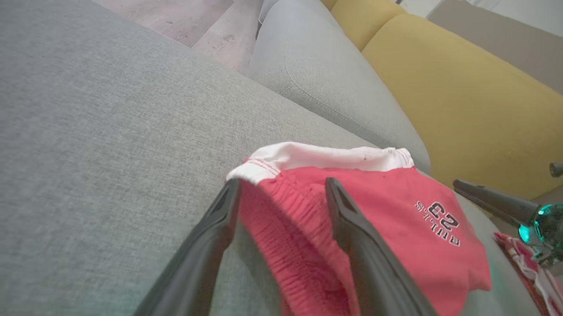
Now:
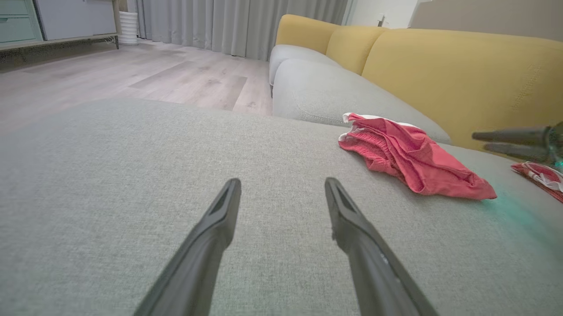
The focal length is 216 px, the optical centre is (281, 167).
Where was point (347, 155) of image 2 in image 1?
hidden
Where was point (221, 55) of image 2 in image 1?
out of view
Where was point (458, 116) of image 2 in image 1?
[446, 143]
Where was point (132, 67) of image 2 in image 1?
out of view
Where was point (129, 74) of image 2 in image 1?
out of view
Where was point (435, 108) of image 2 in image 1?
[426, 124]
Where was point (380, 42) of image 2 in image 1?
[394, 24]
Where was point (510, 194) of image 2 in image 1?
[501, 288]
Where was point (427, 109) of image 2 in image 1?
[416, 121]
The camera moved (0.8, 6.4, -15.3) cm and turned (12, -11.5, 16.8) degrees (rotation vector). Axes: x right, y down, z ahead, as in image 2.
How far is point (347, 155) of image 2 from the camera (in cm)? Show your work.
In image 1: hidden, so can't triangulate
Estimated depth: about 31.7 cm
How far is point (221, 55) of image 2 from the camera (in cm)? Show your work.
In image 1: out of view, so can't triangulate
Estimated depth: about 316.1 cm
